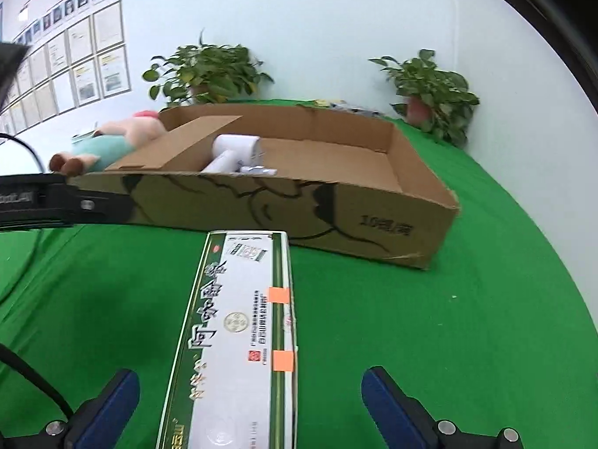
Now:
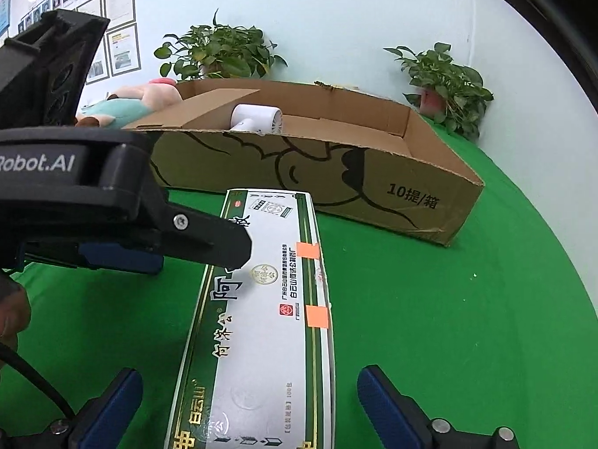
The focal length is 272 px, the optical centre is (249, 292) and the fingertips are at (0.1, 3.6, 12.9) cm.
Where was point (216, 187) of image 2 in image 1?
[198, 225]
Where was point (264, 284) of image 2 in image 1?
[235, 332]
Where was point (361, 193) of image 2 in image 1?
[334, 226]
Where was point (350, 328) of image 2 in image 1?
[318, 363]
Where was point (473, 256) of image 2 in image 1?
[452, 277]
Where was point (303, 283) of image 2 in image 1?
[272, 329]
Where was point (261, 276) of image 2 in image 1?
[233, 324]
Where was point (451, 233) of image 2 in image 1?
[428, 256]
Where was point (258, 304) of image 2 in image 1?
[230, 351]
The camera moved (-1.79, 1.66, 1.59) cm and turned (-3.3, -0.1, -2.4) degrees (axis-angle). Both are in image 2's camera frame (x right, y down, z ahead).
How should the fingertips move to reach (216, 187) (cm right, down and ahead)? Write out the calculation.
Same point in image 1: (198, 225)
Lens distortion: too large to triangulate
Depth ≈ 25.2 cm
Right of the camera ≈ -3.3 cm
Down from the camera ≈ -10.2 cm
Offset = (right, down, depth) − fingertips = (-3.3, -10.2, 25.2) − (0.1, 3.6, 12.9) = (-3.4, -13.8, 12.3) cm
Would the fingertips close on that exact spot? no
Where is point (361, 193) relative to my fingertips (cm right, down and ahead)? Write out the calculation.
Same point in image 1: (334, 226)
Lens distortion: too large to triangulate
Depth ≈ 21.1 cm
Right of the camera ≈ 9.7 cm
Down from the camera ≈ -8.6 cm
Offset = (right, down, depth) − fingertips = (9.7, -8.6, 21.1) − (0.1, 3.6, 12.9) = (9.6, -12.2, 8.2) cm
Would the fingertips close on that exact spot? no
